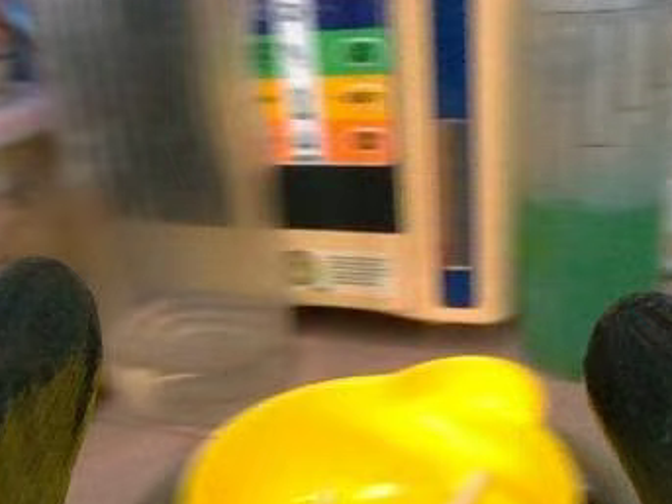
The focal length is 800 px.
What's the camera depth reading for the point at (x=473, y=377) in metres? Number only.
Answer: 0.262
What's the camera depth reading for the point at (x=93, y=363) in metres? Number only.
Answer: 0.097
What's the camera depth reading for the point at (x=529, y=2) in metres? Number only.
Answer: 0.318
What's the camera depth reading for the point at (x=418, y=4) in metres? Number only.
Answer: 0.323
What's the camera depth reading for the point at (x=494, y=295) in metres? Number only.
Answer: 0.365
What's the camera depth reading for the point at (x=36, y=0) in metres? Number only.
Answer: 0.286
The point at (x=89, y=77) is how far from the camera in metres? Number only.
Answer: 0.295
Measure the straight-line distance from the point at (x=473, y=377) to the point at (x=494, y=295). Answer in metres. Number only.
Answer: 0.108
